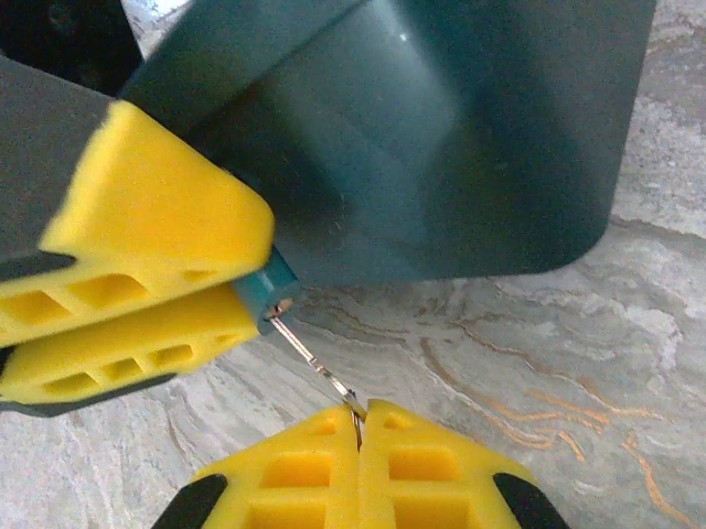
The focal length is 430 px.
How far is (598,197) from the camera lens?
85mm

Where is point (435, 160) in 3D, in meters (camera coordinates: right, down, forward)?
(0.014, -0.018, 0.075)

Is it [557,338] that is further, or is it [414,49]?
[557,338]

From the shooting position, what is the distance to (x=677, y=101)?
0.485 ft

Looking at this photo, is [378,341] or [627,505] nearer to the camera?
[627,505]

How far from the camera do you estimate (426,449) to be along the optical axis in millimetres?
71

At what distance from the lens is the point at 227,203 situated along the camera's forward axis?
8.7 centimetres

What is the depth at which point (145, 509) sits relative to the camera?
0.614 ft

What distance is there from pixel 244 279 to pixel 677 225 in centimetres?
12.7

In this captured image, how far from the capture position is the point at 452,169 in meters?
0.075

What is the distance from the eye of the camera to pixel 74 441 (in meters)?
0.241

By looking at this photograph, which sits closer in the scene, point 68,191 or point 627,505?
point 68,191

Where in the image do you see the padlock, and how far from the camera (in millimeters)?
(274, 287), 91 millimeters

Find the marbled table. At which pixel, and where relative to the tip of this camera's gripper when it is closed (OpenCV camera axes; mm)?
(530, 364), offset (53, -5, 39)

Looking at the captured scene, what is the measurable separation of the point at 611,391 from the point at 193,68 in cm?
12.9

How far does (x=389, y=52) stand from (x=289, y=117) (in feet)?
0.083

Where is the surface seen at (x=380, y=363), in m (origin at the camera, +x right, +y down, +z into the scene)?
(0.009, 0.037, 0.161)

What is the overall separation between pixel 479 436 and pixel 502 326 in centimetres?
3.6

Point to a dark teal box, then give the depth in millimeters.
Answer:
[441, 143], 72 millimeters

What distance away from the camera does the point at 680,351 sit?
0.371 ft

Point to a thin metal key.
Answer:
(320, 369)
